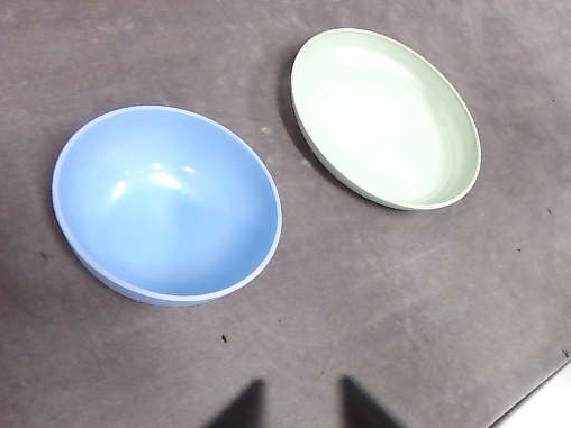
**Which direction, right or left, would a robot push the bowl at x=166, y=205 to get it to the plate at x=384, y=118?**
right

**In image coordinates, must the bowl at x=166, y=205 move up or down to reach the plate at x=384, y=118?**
up

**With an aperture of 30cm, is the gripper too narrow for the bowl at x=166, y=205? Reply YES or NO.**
NO

